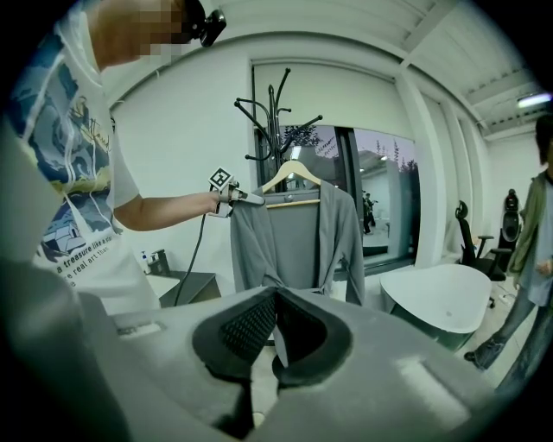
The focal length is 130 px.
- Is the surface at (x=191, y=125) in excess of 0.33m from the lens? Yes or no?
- yes
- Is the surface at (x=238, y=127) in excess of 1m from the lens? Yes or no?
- no
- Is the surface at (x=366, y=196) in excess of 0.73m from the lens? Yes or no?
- yes
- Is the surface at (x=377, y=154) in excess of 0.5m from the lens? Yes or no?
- yes
